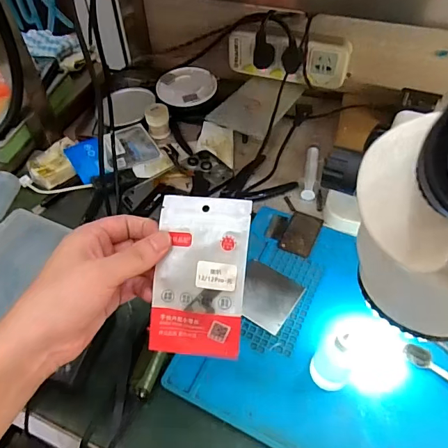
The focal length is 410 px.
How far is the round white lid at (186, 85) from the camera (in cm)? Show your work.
Edges: (155, 87), (217, 87)
Real size ≈ 9.9 cm
Apparent size = 217 − 155 = 62 px
Distance = focal length × real size / apparent size = 410 × 9.9 / 62 = 65.5 cm
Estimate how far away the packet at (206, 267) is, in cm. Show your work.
Edges: (206, 197), (192, 355)
Real size ≈ 12.0 cm
Apparent size = √((206 − 192)² + (355 − 197)²) = 159 px
Distance = focal length × real size / apparent size = 410 × 12.0 / 159 = 30.9 cm
